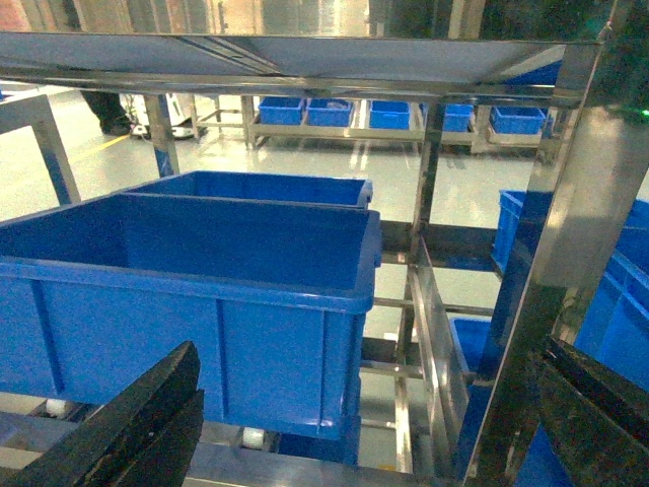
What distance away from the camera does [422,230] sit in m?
1.044

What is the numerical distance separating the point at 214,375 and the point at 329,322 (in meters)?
0.134

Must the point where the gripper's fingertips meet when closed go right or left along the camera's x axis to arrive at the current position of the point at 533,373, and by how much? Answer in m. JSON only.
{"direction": "right", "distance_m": 0.043}

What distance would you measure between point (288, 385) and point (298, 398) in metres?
0.018

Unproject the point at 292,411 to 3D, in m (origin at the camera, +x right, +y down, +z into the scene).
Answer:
(-0.041, 0.157, 0.409)

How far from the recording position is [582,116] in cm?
18.5

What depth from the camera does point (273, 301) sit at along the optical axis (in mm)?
351

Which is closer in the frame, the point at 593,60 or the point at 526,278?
the point at 593,60

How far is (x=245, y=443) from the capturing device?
42.7 centimetres

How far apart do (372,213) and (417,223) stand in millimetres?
409

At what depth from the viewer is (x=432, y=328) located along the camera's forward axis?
68.5 cm

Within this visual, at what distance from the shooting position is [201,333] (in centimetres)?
38.6

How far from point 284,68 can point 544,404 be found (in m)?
0.366

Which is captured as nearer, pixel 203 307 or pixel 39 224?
pixel 203 307

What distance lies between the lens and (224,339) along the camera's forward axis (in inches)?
15.28

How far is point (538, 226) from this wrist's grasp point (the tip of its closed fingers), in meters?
0.165

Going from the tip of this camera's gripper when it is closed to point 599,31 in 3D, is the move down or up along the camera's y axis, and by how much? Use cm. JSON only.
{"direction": "up", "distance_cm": 11.4}

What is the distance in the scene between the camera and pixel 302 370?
38.8 cm

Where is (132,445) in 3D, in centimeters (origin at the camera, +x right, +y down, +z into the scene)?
(-3.5, 3.4, 7.1)

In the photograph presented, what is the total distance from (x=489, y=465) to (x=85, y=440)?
33.8 centimetres

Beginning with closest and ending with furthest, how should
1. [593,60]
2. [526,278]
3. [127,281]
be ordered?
[593,60] < [526,278] < [127,281]

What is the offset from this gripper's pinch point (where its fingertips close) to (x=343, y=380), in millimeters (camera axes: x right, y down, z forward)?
(0, 99, 292)

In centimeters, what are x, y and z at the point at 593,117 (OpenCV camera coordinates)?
(11.7, -6.2, 18.5)

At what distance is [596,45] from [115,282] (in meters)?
0.385

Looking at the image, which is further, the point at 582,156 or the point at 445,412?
the point at 445,412

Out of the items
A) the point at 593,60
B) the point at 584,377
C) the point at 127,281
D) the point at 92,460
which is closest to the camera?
the point at 92,460

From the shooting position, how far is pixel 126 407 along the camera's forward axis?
0.075 m
